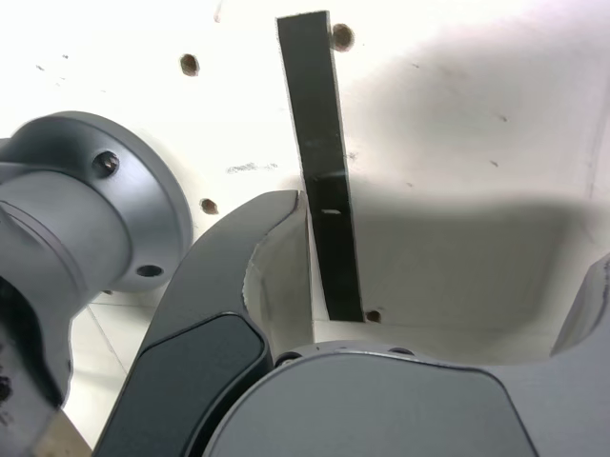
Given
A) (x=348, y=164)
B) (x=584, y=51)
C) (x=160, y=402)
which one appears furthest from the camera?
(x=348, y=164)

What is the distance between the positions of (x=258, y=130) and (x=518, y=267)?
13.0cm

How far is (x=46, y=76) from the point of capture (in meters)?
0.173

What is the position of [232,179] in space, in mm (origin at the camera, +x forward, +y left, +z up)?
(178, 33, 24)

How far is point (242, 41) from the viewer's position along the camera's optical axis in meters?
0.144

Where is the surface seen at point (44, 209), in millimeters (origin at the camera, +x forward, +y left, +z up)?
(150, 105, 8)

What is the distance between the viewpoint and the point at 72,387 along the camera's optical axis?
1.083ft

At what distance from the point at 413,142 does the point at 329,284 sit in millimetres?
85

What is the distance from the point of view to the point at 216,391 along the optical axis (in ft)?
0.207

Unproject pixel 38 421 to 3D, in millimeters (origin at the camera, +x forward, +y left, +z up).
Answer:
(148, 106, -77)

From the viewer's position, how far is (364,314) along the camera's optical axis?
0.201m

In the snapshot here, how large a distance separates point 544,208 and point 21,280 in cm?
20.0

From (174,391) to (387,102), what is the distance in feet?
0.404

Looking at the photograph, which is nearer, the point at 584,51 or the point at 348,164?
the point at 584,51

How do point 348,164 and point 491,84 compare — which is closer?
point 491,84

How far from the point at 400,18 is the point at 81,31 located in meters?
0.133

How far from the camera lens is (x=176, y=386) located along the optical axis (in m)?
0.065

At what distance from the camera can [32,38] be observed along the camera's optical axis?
0.542 feet

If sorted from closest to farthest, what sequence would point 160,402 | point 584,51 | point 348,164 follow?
point 160,402
point 584,51
point 348,164

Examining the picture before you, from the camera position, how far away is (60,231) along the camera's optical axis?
0.150 m

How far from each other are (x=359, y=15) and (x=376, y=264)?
0.107 m

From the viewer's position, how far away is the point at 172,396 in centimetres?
6.3

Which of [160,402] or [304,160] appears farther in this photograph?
[304,160]
